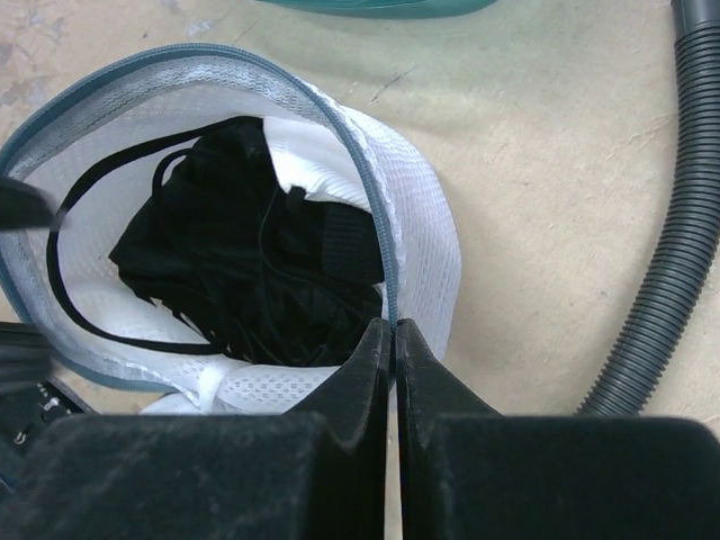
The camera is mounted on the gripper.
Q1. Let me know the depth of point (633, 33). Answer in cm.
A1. roughly 25 cm

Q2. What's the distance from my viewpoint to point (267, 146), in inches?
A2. roughly 7 in

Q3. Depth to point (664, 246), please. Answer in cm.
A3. roughly 22 cm

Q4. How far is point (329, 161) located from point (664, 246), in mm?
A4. roughly 168 mm

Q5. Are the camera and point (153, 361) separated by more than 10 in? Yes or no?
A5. no

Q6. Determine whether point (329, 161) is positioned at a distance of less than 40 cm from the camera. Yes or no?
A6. yes

